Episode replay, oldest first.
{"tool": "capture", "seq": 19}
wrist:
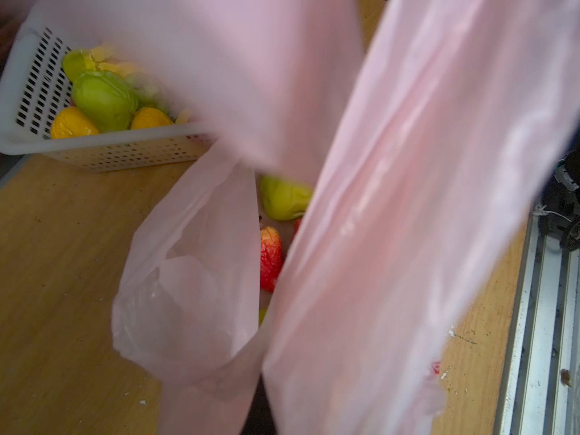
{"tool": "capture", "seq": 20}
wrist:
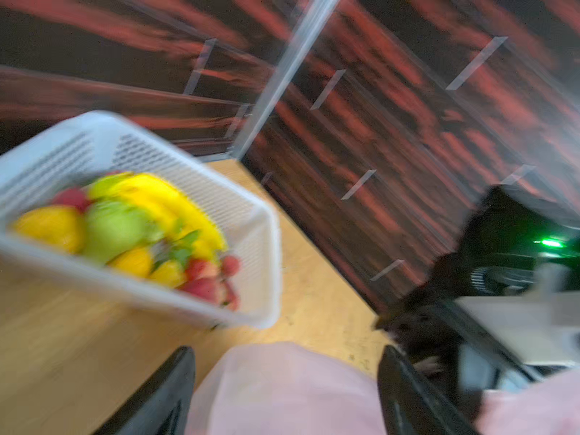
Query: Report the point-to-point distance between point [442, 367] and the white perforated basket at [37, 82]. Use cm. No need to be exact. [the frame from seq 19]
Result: 60 cm
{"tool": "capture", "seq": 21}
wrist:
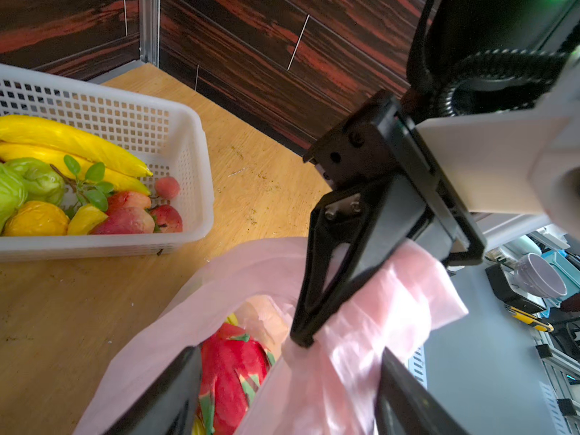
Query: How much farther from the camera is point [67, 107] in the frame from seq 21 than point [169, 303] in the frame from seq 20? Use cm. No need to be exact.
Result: 10 cm
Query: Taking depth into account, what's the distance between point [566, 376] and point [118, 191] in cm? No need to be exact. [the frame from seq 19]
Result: 60 cm
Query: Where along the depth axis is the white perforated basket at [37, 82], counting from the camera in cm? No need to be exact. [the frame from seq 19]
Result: 32 cm
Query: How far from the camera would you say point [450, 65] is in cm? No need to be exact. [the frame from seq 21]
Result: 14 cm
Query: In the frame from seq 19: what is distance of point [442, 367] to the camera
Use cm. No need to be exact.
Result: 28 cm
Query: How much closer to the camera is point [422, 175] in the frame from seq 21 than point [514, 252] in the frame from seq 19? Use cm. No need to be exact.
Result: 22 cm
